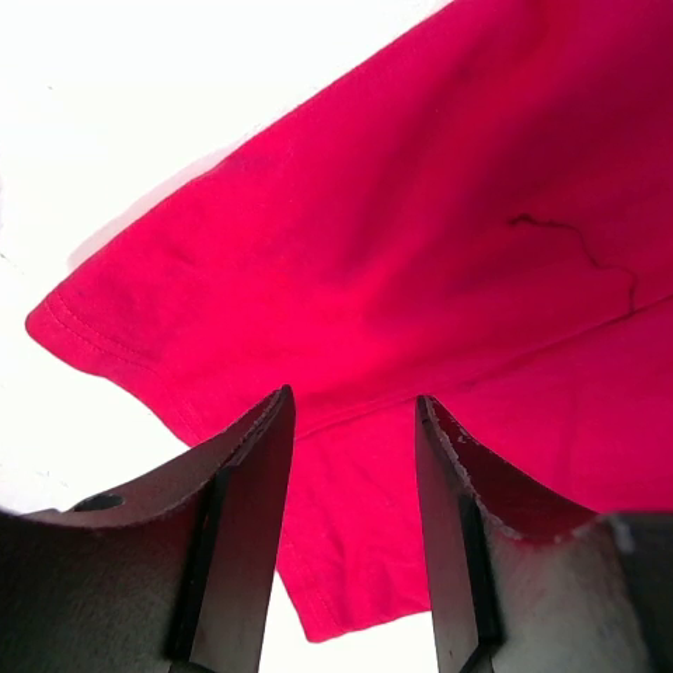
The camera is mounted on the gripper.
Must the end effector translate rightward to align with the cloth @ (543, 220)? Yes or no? Yes
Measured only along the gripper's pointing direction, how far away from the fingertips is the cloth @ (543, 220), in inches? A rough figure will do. The cloth @ (543, 220): 2 in.
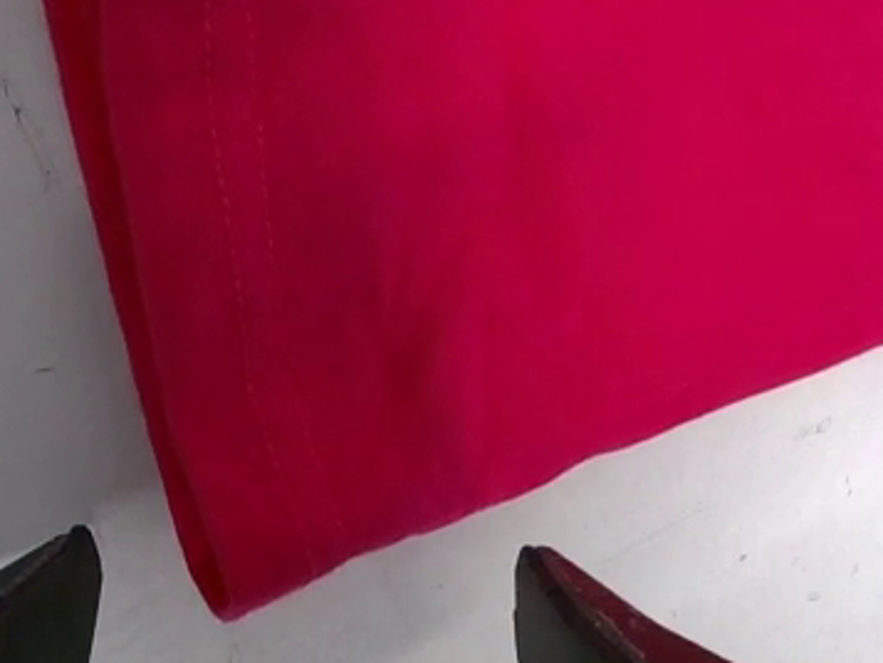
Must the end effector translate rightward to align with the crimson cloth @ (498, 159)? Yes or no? Yes
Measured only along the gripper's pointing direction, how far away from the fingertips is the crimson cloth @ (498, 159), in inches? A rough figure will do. The crimson cloth @ (498, 159): 2 in.
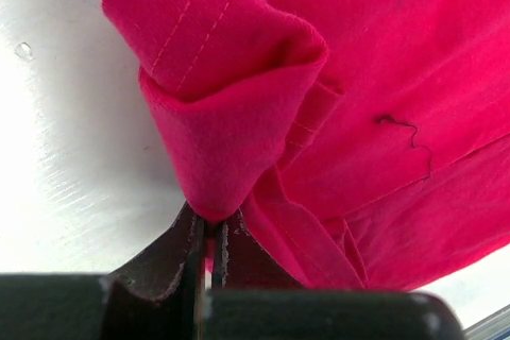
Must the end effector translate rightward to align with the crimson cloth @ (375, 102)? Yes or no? Yes
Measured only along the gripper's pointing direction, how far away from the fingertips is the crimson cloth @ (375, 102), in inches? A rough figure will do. The crimson cloth @ (375, 102): 1 in.
